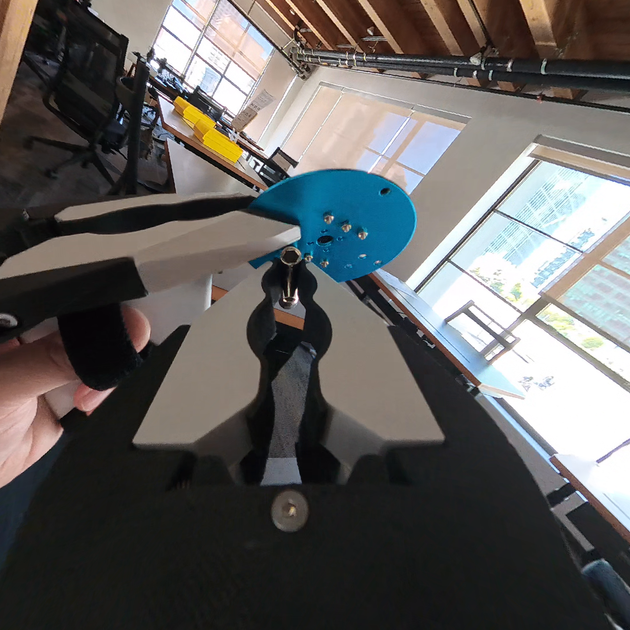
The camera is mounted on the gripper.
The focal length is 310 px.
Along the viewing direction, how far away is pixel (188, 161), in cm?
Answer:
Roughly 128.3 centimetres from the viewpoint.
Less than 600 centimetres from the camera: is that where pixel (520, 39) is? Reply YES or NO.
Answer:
YES
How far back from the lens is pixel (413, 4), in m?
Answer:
Its depth is about 3.929 metres.
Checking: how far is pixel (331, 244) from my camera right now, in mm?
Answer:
It's roughly 144 millimetres from the lens.
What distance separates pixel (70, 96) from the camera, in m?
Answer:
1.830 metres, roughly.
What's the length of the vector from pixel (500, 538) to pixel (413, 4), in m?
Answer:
My estimate is 5.829 metres.
